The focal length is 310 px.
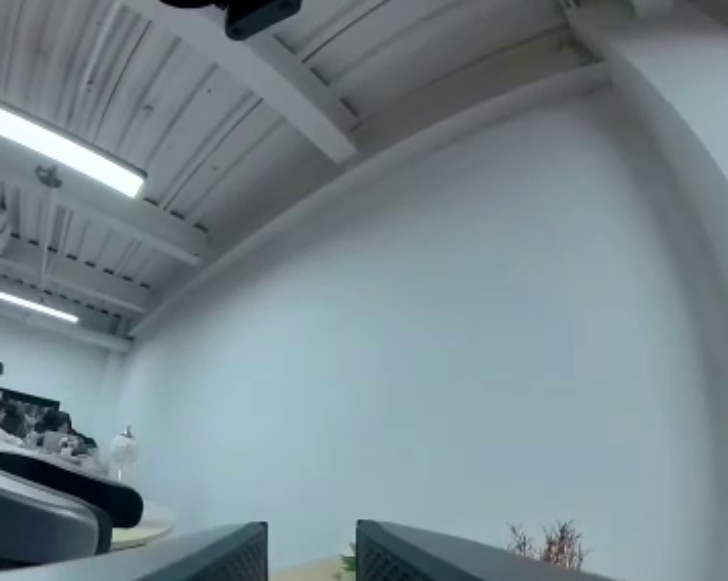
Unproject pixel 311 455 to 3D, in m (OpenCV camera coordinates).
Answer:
(-0.228, 0.742, 1.248)

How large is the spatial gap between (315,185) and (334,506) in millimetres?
1776

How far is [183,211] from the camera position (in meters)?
2.481

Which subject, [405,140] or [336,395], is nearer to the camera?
[336,395]

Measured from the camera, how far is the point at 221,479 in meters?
1.518

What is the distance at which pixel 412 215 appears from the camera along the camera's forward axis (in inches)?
60.08

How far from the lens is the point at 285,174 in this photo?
2.242 m

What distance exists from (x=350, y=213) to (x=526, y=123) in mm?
996

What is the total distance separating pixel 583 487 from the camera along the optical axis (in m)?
0.674

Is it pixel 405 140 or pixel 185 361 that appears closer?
pixel 405 140

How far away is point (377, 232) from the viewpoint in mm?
1618

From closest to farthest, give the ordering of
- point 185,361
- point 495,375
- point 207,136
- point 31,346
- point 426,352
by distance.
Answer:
point 495,375 → point 426,352 → point 207,136 → point 185,361 → point 31,346

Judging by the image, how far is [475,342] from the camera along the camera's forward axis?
1.082 meters

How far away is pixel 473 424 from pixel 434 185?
3.620ft

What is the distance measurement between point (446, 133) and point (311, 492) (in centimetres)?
183.2

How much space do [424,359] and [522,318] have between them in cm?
38.2

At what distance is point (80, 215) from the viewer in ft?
7.883

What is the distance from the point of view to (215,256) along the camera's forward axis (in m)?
2.511

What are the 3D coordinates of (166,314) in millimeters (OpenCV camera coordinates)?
(-2302, 180, 3206)

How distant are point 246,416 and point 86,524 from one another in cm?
179.5

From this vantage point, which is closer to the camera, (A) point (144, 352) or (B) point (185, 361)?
(B) point (185, 361)

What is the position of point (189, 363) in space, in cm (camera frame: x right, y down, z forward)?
(-152.0, 57.7, 236.6)

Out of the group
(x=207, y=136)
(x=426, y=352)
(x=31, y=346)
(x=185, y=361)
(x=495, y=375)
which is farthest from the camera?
(x=31, y=346)
